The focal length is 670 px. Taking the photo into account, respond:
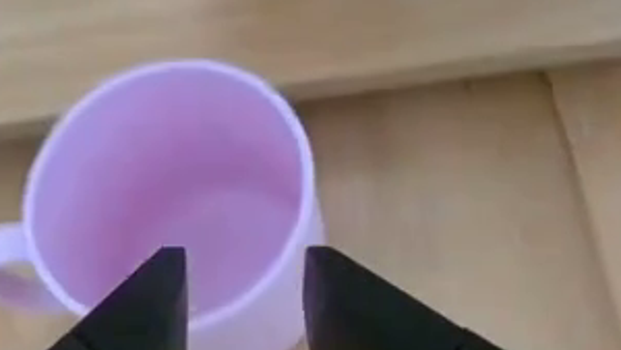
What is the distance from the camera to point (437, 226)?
27.3 cm

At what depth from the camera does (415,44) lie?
258mm

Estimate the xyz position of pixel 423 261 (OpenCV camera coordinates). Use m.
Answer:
(0.041, 0.033, 0.267)

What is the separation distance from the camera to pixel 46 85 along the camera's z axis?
0.877 feet

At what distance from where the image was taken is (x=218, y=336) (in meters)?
0.187

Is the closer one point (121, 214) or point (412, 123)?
point (121, 214)

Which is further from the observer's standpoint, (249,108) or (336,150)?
(336,150)

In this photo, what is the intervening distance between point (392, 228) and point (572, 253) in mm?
64

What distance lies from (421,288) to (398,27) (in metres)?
0.098

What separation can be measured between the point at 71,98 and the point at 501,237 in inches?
6.93

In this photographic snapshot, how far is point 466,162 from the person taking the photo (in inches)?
11.15

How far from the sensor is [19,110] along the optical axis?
263 mm

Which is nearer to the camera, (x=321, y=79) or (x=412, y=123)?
(x=321, y=79)

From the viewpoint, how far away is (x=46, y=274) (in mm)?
181

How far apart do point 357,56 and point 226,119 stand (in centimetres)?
6.1

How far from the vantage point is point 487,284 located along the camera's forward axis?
0.262 meters

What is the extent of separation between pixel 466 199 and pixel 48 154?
16.1 centimetres

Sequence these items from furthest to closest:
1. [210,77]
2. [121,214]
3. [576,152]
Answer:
[576,152] > [121,214] > [210,77]

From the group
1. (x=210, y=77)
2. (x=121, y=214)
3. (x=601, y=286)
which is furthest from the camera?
(x=601, y=286)

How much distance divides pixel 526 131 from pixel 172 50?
5.73 inches

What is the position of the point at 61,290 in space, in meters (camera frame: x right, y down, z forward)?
(-0.070, 0.033, 0.180)

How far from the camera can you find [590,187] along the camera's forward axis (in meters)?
0.275

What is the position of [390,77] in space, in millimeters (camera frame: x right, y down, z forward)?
(28, -36, 258)
